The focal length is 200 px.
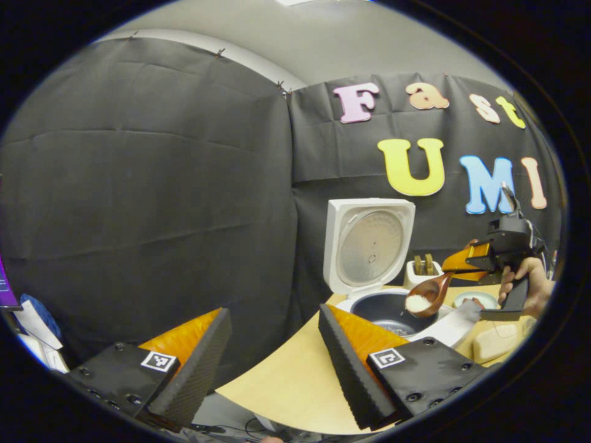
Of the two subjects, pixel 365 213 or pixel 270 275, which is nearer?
pixel 365 213

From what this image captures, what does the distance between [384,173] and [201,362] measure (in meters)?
1.031

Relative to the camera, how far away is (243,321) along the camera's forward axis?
82.4 cm

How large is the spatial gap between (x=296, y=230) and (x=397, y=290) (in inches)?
30.32

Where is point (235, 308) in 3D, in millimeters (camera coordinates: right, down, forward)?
(-267, 461, 797)

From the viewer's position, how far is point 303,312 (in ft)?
3.910

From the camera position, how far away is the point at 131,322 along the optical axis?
0.407 meters

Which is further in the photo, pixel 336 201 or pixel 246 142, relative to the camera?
pixel 246 142

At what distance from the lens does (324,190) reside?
3.520ft

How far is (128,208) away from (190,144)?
36.0 cm

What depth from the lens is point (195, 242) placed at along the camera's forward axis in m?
0.656

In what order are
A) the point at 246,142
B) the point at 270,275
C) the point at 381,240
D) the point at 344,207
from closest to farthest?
the point at 344,207
the point at 381,240
the point at 246,142
the point at 270,275

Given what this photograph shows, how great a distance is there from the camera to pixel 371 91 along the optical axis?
2.938 ft

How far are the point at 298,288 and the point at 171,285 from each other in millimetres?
802

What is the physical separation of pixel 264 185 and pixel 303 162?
1.121 feet

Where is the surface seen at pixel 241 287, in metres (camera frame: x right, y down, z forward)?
(-0.245, 0.345, 0.833)

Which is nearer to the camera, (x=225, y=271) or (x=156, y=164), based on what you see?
(x=156, y=164)

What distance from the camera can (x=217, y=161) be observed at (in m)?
0.738

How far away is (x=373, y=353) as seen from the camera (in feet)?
0.235

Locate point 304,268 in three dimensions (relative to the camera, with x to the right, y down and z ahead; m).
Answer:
(0.058, 0.320, 1.148)

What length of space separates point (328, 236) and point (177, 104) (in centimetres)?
78.7

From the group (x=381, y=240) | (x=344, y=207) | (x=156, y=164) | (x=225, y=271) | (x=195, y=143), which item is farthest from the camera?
(x=225, y=271)

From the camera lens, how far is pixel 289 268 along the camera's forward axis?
1118 millimetres
